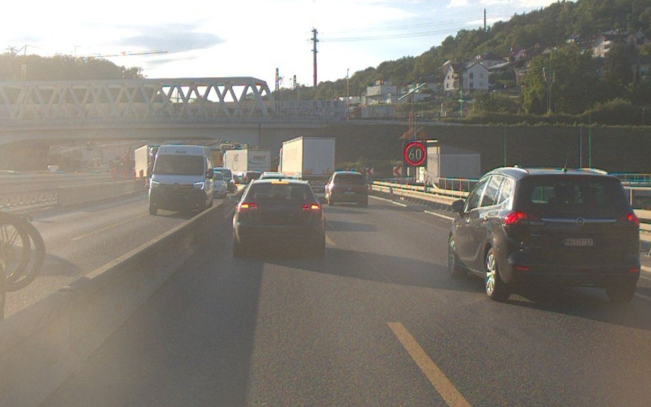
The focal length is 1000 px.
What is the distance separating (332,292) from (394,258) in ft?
18.7

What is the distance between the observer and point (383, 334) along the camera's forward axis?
32.2ft

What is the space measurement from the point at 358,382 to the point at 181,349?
1.99 meters

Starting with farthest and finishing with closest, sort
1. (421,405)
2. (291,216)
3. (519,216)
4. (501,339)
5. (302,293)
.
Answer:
(291,216) → (302,293) → (519,216) → (501,339) → (421,405)

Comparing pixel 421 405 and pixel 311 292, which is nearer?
pixel 421 405

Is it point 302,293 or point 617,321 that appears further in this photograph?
point 302,293

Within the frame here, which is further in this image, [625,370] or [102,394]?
[625,370]

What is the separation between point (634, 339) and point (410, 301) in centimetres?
330

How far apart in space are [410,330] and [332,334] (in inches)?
34.1

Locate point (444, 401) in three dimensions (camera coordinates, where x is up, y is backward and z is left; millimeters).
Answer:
(-1292, -6887, -808)

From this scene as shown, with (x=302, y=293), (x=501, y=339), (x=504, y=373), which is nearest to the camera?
(x=504, y=373)

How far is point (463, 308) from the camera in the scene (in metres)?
11.9

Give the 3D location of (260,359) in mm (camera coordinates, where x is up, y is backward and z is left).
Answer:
(-1235, -8320, 542)

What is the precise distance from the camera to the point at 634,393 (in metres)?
7.37

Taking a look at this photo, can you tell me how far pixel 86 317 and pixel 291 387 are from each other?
6.58 feet

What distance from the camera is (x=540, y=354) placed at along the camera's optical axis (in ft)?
29.1

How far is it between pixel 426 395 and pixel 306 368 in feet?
4.35

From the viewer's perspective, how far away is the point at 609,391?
7436 mm

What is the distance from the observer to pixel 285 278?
14988mm

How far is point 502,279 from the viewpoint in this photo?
1242cm

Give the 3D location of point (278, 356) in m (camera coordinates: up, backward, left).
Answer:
(-1.26, -8.66, 0.41)

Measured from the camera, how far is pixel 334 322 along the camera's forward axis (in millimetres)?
10573

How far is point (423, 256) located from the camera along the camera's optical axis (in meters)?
19.5
